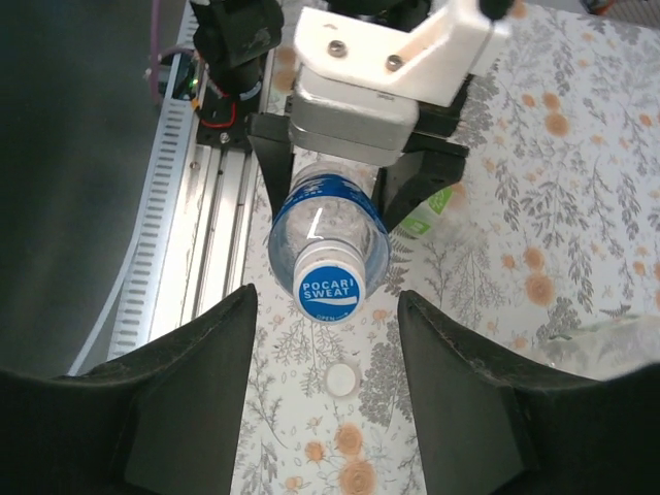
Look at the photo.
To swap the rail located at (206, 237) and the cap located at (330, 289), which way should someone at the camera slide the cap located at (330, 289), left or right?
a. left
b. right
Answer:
a
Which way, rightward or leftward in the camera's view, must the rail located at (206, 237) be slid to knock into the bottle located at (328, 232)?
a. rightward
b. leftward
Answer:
a
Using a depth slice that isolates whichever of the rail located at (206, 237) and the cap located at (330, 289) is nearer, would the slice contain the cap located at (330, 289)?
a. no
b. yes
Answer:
b
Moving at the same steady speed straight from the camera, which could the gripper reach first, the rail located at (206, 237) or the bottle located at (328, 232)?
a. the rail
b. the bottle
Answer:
b
